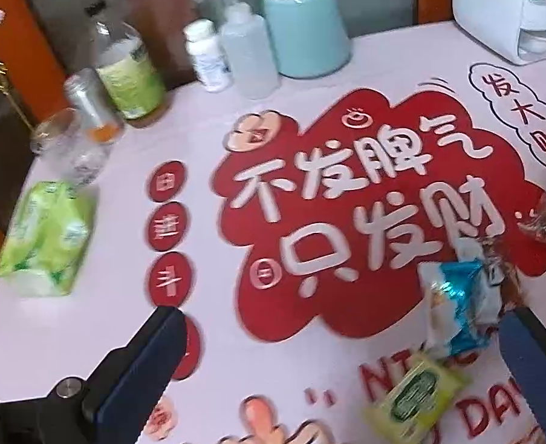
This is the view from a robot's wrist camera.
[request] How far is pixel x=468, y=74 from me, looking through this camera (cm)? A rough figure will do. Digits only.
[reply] 43
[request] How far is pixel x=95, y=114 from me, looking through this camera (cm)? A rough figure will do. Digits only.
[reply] 48
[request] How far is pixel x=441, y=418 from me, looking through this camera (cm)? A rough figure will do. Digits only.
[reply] 23
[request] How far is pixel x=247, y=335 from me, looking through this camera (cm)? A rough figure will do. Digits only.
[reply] 31
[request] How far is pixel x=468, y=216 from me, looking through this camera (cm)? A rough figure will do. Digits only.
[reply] 32
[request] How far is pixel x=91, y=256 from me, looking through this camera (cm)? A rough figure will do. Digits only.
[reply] 41
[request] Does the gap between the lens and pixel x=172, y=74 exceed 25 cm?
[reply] yes
